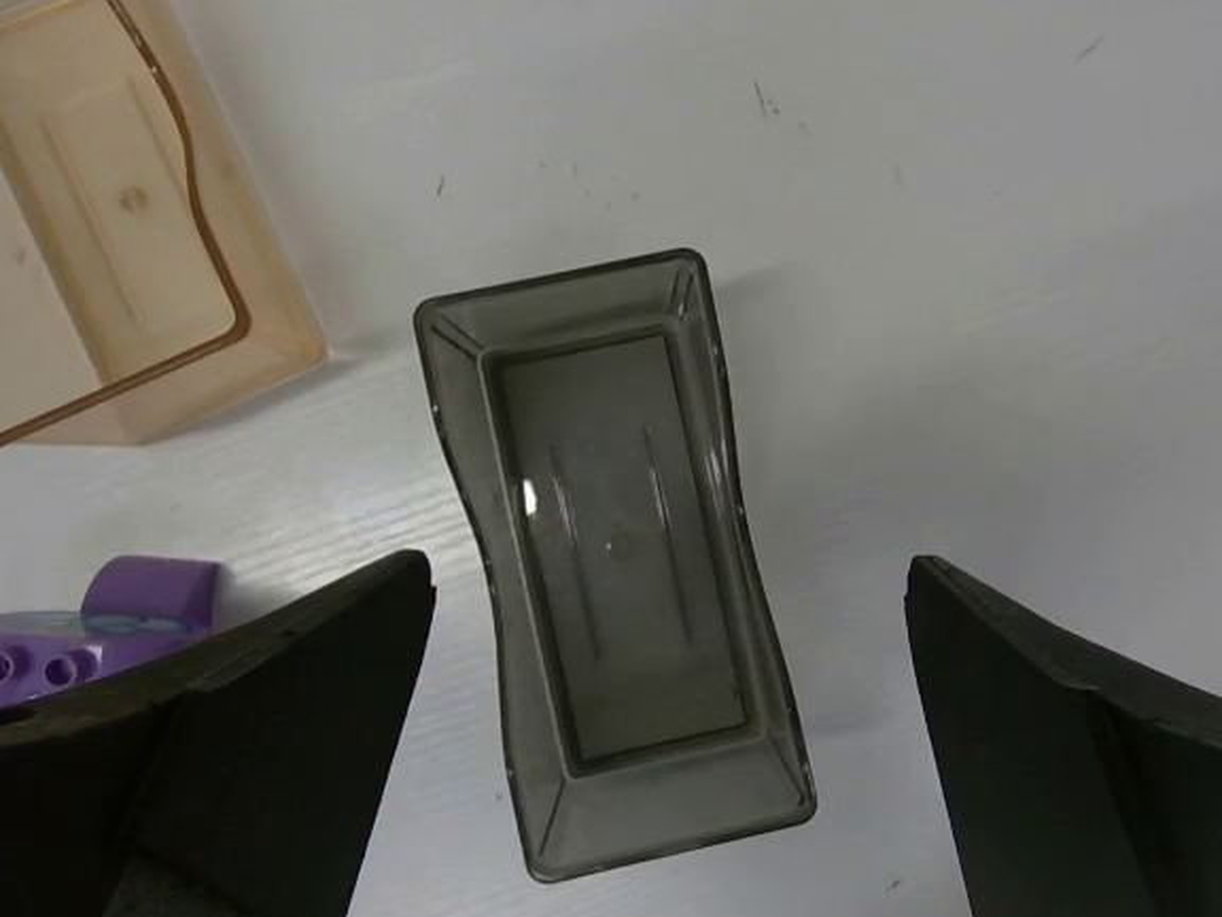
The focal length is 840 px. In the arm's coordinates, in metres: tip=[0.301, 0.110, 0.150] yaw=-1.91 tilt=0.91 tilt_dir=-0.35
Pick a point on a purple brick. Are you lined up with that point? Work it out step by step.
Purple brick: pixel (149, 593)
Spot straight below the gripper: (676, 537)
Gap right in the image ≈ -0.165 m
Gap up in the image ≈ -0.017 m
Image right, in the arm's axes = (cos(yaw), sin(yaw)) = (cos(-1.91), sin(-1.91)) = (-0.333, -0.943)
Image up, in the arm's axes = (-sin(yaw), cos(yaw)) = (0.943, -0.333)
Move = gap right × image right + gap up × image up = -0.165 × (-0.333, -0.943) + (-0.017) × (0.943, -0.333) = (0.039, 0.161) m
New position = tip + move = (0.301, 0.110) + (0.039, 0.161) = (0.340, 0.271) m
Length of the move = √(0.039² + 0.161²) = 0.166 m
Lined up (within 0.02 m)? 0.166 ≥ 0.02, so no
